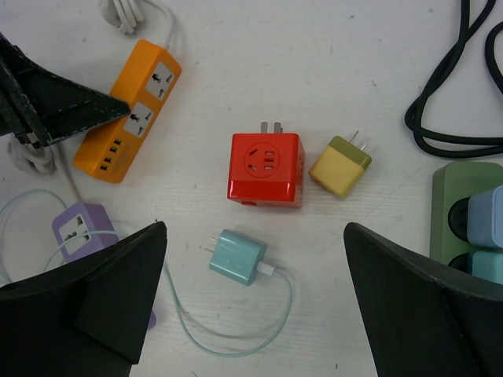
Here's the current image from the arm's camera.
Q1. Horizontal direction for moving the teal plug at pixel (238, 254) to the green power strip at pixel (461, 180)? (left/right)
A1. right

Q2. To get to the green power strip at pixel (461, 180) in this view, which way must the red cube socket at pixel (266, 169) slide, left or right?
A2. right

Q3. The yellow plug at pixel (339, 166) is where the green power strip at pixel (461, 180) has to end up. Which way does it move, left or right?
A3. left

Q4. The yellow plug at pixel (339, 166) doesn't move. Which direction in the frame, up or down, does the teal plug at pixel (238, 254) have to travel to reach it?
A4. up

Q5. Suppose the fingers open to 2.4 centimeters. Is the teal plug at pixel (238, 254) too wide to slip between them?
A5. Yes.

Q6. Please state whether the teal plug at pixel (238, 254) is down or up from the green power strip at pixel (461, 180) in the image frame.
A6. down

